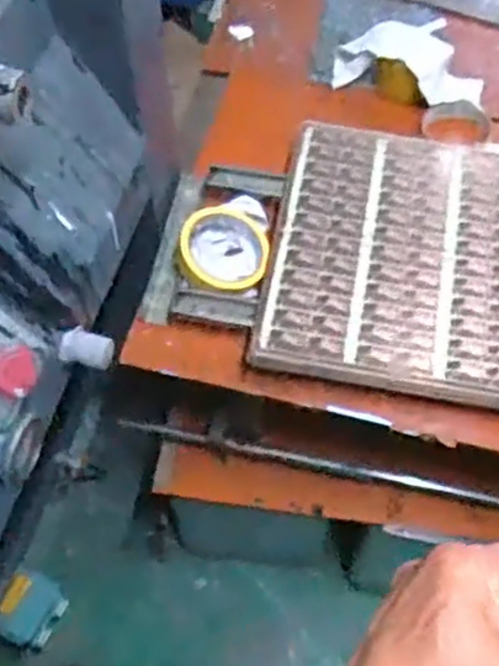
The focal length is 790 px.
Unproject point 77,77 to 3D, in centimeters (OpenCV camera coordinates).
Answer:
(-14.9, -22.0, 69.8)

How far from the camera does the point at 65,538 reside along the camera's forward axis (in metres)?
1.243

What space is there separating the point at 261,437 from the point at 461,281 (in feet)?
1.076

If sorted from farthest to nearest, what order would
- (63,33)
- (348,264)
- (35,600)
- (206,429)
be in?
(35,600) > (206,429) > (348,264) > (63,33)

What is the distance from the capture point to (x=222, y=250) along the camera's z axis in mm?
843

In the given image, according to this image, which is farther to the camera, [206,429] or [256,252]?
[206,429]

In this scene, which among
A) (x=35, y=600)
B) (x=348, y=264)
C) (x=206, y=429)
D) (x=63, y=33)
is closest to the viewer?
(x=63, y=33)

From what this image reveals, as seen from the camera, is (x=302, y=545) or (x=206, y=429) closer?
(x=206, y=429)

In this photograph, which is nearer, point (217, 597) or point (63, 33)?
point (63, 33)

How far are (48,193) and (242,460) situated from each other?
0.463m

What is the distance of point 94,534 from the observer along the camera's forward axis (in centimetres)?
128.5

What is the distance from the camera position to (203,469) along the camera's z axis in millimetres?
1000

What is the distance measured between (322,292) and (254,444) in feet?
0.888

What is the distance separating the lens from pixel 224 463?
999 millimetres

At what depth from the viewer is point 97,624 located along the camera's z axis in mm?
1227

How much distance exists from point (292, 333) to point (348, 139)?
0.262m

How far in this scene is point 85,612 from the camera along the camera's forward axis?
123.0cm

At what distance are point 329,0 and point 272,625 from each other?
948 millimetres

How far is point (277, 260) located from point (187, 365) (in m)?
0.139

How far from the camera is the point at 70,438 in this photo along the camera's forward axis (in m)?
1.280

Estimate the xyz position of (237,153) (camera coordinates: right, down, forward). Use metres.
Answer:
(-0.014, -0.206, 0.917)

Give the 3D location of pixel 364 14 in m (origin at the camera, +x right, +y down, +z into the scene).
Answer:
(0.154, -0.426, 1.069)

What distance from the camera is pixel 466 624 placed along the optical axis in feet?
0.920
